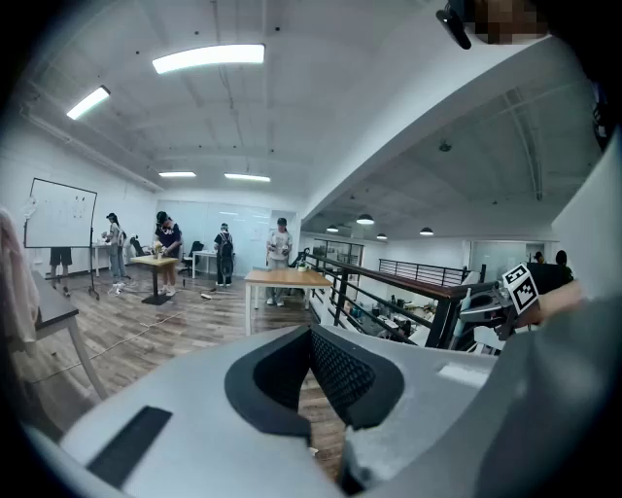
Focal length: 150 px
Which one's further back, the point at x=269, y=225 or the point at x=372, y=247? point at x=372, y=247
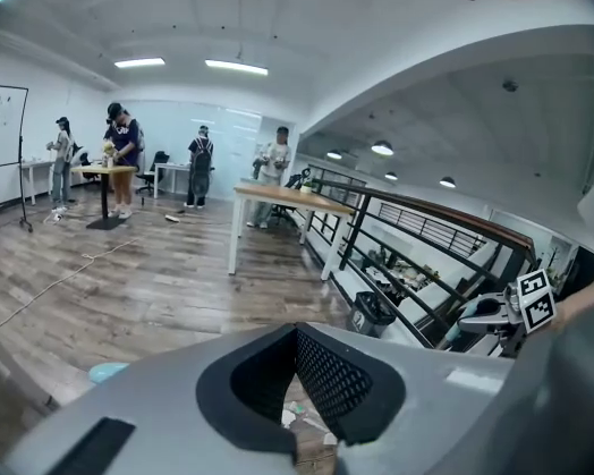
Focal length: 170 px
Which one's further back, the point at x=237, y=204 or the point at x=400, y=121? point at x=400, y=121
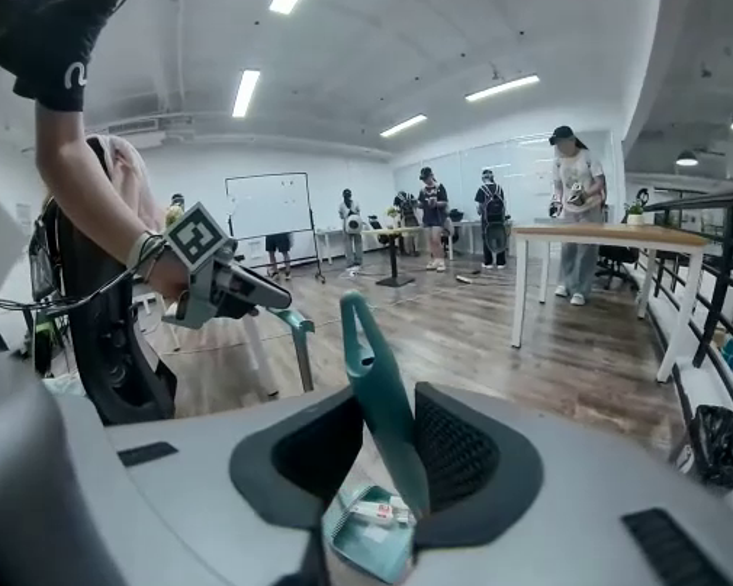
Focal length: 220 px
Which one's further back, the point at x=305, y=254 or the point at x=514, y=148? point at x=305, y=254
